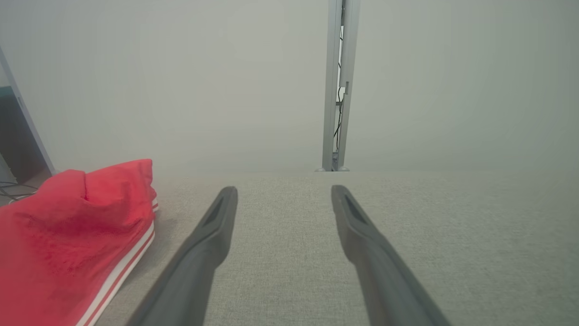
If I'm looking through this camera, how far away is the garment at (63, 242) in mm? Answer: 192 millimetres.
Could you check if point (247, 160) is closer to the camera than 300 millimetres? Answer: No.
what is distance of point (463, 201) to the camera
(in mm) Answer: 340 millimetres.
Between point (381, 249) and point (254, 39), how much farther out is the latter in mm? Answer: 529 millimetres.
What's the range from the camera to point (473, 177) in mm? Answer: 424 millimetres.
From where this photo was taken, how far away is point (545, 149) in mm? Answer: 684 millimetres.
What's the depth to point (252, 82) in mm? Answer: 641 millimetres.
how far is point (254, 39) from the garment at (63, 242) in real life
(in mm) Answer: 566 millimetres.
